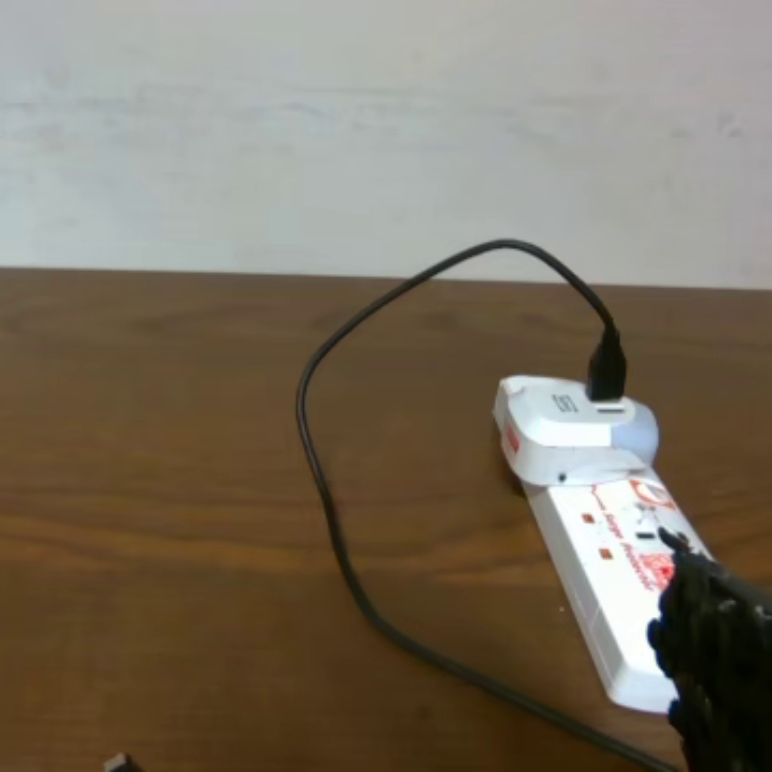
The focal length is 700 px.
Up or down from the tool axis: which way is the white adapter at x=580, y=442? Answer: down
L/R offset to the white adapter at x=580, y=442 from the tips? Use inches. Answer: right: 5.3
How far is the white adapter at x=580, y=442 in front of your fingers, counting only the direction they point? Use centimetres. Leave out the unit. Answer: 21.8
